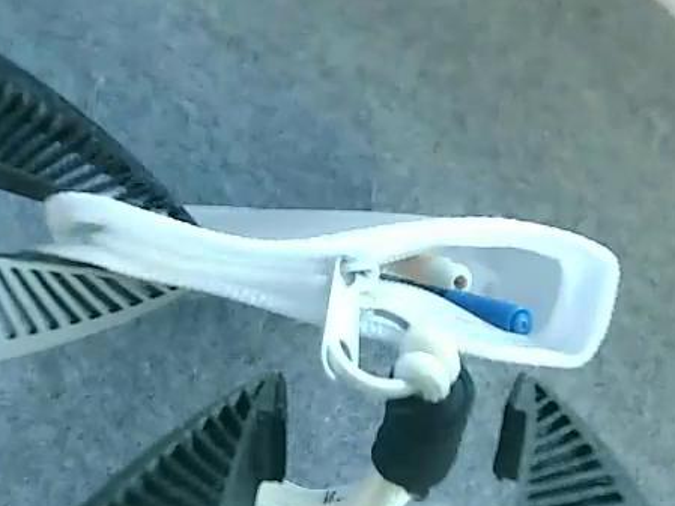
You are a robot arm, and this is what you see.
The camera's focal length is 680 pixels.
<question>the depth at pixel column 627, row 21? Answer in mm. Roughly is fine.</question>
<answer>457</answer>
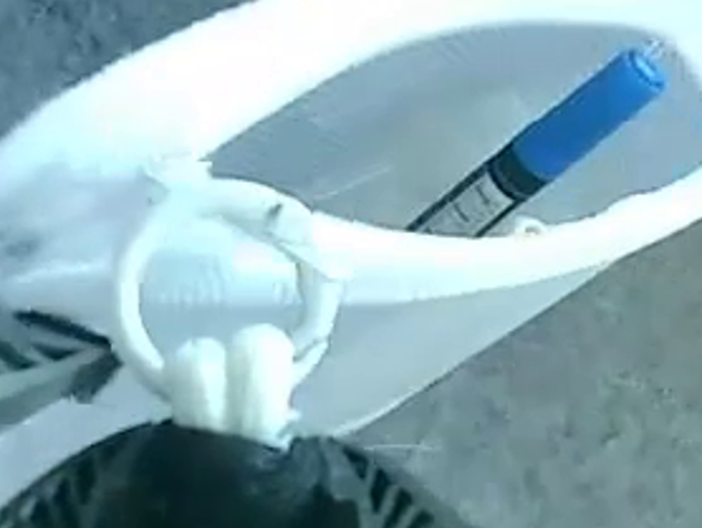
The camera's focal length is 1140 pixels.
<question>the depth at pixel column 51, row 362? Answer in mm. Roughly is fine.</question>
<answer>125</answer>
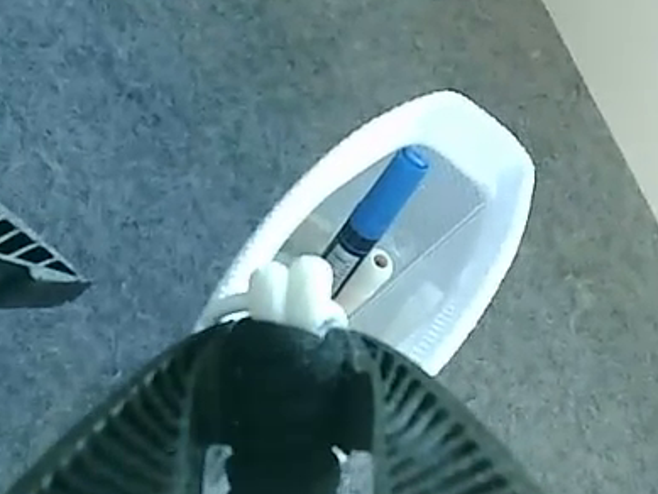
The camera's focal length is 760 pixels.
<question>the depth at pixel column 198, row 161? Answer in mm. Roughly is fine.</question>
<answer>367</answer>
